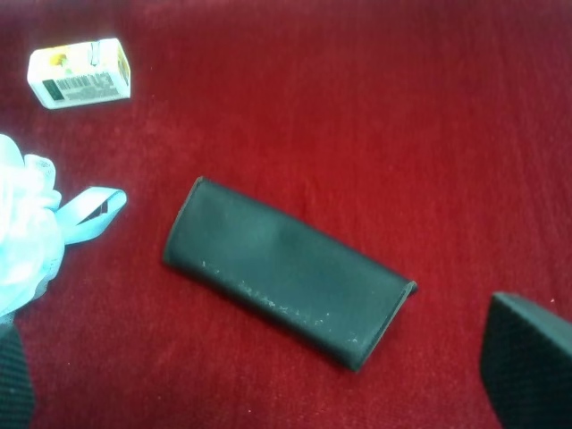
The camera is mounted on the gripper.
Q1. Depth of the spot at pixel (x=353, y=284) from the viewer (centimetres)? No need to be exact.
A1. Close to 36 centimetres.

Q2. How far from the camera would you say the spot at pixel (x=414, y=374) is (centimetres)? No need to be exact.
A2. Looks like 36 centimetres.

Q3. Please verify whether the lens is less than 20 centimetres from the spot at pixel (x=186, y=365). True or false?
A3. False

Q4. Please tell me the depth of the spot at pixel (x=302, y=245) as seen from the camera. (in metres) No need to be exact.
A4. Approximately 0.37 metres.

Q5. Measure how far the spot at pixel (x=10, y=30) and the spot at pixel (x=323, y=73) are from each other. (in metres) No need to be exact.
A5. Estimated: 0.33 metres.

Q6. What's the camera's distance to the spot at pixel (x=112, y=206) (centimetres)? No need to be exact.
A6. About 44 centimetres from the camera.

